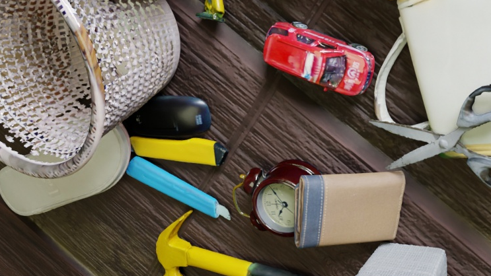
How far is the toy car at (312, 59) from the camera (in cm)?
62.4
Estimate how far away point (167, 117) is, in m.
0.747
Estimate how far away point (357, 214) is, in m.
0.641
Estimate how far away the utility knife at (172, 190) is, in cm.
80.4
